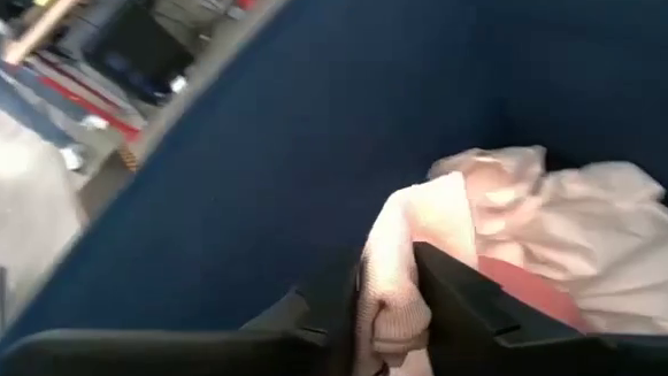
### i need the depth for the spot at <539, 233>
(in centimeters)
Maybe 23.8 centimeters.

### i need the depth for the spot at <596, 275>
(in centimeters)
Maybe 21.5 centimeters.

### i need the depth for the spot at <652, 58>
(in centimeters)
Maybe 19.3 centimeters.

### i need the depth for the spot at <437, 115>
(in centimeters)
Maybe 28.1 centimeters.

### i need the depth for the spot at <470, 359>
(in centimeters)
Maybe 6.4 centimeters.

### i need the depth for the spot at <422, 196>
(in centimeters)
Maybe 11.8 centimeters.

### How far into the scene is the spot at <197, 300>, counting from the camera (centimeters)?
The depth is 21.4 centimeters.

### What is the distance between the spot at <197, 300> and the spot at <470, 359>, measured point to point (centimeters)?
Around 18.5 centimeters, point to point.

